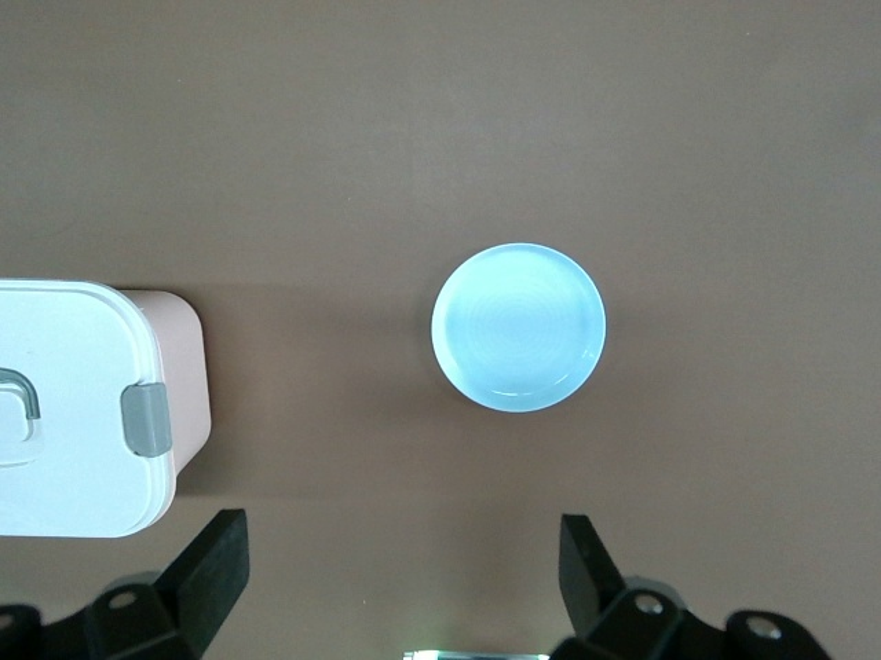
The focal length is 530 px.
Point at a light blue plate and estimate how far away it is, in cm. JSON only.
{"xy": [518, 329], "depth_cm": 58.3}
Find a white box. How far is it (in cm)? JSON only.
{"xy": [69, 413], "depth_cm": 46.2}
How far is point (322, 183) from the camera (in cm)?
56.5
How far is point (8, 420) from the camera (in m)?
0.46
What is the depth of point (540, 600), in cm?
65.3
